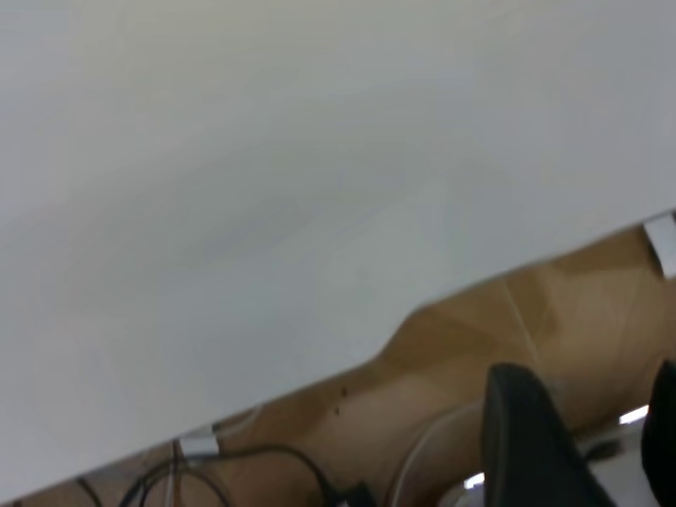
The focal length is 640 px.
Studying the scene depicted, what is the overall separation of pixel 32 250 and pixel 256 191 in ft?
0.502

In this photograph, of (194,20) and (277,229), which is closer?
(277,229)

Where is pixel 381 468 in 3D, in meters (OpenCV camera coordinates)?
(0.066, 0.375, 1.173)

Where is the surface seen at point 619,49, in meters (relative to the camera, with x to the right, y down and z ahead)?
(0.206, -0.159, 0.490)

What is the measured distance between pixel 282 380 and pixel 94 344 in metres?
0.123

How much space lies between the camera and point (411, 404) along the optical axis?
47.31 inches

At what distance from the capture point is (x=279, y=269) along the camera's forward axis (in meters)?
0.436

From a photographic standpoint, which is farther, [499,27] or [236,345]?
[499,27]

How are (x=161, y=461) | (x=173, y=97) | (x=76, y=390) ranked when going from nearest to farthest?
(x=76, y=390) → (x=173, y=97) → (x=161, y=461)

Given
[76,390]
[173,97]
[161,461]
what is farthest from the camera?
[161,461]

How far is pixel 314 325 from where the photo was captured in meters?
0.426

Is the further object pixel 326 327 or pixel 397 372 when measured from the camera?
pixel 397 372

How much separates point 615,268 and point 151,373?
107.6 centimetres

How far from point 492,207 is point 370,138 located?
99 millimetres

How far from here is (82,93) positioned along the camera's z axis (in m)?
0.467

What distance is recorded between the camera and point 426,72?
1.574 feet

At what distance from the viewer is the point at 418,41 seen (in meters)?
0.487

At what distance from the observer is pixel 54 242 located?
0.437 meters

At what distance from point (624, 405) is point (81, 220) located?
3.520 ft

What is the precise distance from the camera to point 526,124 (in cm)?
47.0

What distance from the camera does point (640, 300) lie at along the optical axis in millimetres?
1255

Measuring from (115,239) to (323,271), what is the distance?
0.142 metres

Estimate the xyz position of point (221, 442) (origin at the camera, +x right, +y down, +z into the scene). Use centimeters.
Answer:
(-22.4, 32.8, 117.8)
